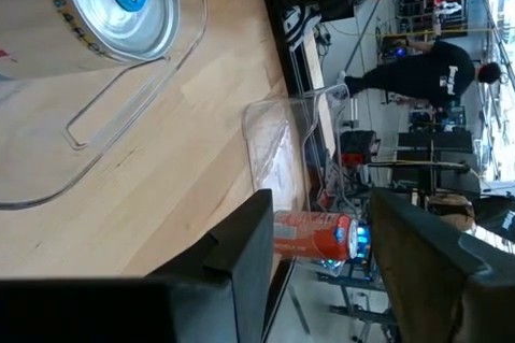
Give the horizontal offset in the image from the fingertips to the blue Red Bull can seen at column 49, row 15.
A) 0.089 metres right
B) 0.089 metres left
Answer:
B
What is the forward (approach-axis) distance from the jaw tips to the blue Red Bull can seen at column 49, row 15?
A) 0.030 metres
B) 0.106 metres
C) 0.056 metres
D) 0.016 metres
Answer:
A
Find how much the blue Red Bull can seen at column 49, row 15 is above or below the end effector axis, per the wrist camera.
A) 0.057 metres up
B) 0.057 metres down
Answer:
A
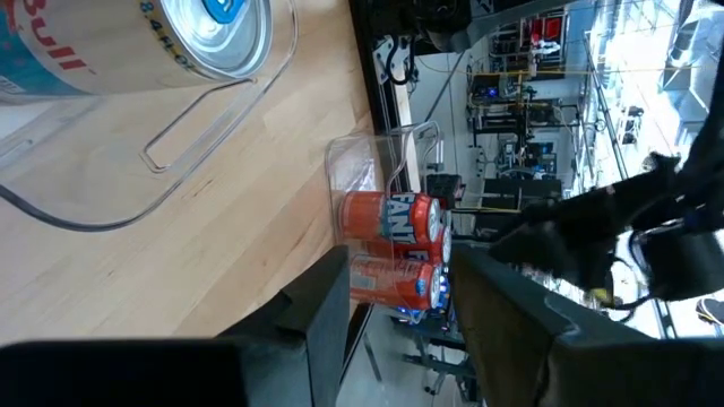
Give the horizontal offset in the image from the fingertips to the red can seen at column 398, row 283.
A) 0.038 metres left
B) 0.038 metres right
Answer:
B
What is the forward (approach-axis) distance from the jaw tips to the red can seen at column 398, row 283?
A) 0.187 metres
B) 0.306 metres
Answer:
B
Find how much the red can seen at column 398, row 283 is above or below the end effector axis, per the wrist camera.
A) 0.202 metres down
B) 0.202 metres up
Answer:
A
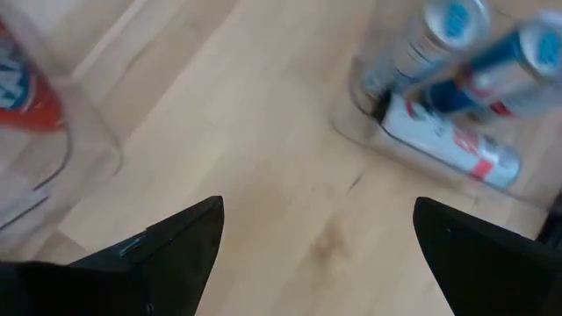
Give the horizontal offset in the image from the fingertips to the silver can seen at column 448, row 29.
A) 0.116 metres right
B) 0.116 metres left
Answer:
A
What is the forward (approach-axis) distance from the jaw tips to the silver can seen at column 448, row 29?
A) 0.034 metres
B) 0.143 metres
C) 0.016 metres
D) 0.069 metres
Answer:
B
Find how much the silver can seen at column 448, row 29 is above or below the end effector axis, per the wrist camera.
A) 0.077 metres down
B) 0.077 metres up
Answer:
B
